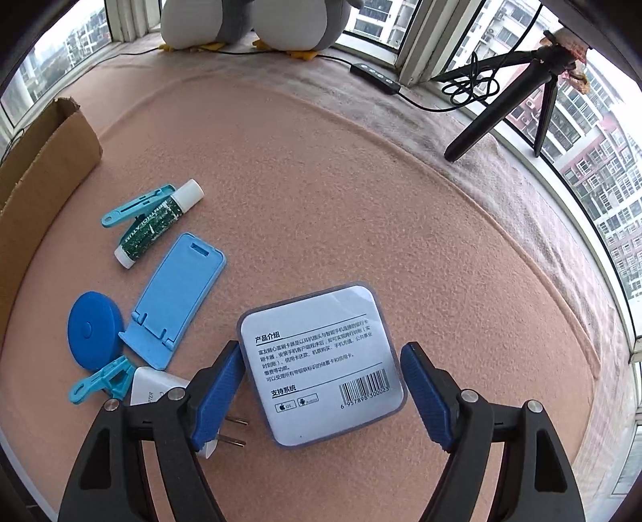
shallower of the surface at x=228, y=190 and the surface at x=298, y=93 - the surface at x=228, y=190
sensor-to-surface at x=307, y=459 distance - 11cm
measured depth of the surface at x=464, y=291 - 16cm
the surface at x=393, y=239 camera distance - 16cm
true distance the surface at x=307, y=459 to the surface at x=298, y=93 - 30cm
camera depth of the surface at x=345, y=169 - 17cm
